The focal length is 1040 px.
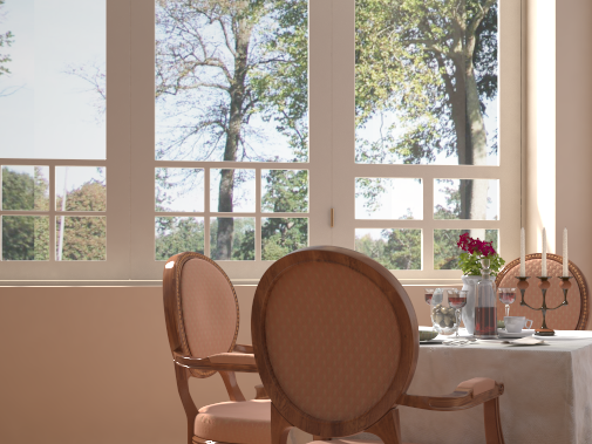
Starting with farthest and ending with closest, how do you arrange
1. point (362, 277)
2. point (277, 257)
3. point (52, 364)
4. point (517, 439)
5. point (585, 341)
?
point (277, 257) → point (52, 364) → point (585, 341) → point (517, 439) → point (362, 277)

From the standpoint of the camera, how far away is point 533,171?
4399mm

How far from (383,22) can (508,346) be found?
7.08ft

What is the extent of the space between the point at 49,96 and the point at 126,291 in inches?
33.9

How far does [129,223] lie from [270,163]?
0.63m

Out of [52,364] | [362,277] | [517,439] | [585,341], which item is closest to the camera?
[362,277]

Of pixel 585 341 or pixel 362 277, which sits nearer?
pixel 362 277

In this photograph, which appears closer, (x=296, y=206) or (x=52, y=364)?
(x=52, y=364)

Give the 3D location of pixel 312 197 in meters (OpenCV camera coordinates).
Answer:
(0.07, -0.10, 4.39)

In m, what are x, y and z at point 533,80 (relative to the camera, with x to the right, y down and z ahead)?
(1.02, -0.60, 4.41)

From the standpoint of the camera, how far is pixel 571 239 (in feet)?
13.6

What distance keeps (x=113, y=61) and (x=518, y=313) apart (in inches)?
75.8

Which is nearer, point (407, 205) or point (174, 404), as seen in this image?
point (174, 404)

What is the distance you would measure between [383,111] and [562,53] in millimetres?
778

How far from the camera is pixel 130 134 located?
14.1 ft

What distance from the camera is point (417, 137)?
4.46 m

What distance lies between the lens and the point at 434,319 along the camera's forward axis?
9.76ft

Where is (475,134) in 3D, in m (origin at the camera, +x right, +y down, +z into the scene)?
(0.78, -0.38, 4.49)

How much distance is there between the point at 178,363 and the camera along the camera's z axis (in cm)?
319

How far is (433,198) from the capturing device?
4444 millimetres

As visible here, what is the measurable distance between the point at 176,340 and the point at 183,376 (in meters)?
0.12

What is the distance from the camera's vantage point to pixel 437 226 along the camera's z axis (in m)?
4.44

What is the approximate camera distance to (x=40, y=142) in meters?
4.28
